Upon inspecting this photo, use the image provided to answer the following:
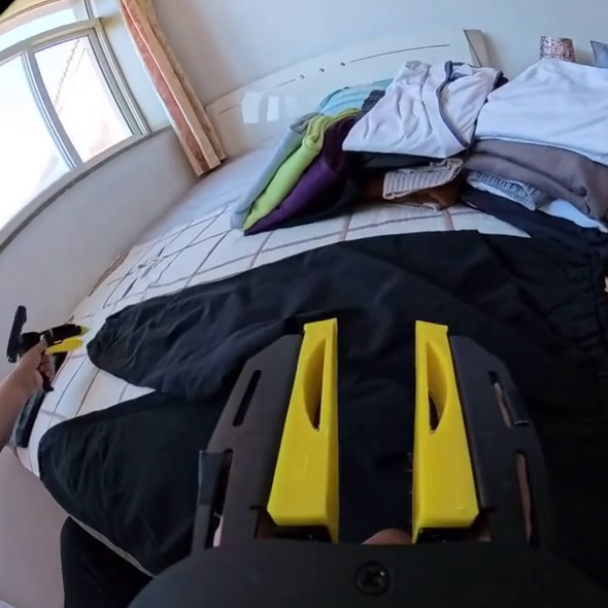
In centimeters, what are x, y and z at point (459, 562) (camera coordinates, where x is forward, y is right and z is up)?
(3.3, 2.6, -4.6)

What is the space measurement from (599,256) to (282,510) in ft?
1.270

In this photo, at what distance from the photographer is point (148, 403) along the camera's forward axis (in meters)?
0.387

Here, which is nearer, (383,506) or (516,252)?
(383,506)

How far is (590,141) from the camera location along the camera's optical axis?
174 mm

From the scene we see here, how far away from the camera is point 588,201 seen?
18.7 centimetres

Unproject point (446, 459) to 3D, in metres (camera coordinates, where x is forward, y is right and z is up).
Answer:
(0.058, 0.034, -0.038)

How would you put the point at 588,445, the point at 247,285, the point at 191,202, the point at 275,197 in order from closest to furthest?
the point at 588,445 < the point at 247,285 < the point at 275,197 < the point at 191,202

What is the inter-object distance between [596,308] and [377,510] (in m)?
0.280

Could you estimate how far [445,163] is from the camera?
0.410 meters

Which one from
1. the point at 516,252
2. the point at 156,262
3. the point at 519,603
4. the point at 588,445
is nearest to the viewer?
the point at 519,603

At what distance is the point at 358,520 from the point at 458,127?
49.3 cm

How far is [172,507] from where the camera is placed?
24.6 cm

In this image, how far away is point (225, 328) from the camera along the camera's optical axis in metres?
0.428

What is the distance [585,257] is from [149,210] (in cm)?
201.8

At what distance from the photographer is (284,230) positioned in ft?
2.110

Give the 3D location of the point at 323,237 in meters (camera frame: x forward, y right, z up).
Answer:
(0.545, 0.032, 0.125)

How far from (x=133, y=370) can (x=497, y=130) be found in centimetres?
68.6

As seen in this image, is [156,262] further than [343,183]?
Yes

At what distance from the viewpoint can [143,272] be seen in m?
0.932

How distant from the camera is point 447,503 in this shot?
4.8 centimetres

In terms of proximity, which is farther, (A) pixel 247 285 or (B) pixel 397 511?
(A) pixel 247 285

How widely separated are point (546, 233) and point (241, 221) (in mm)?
623
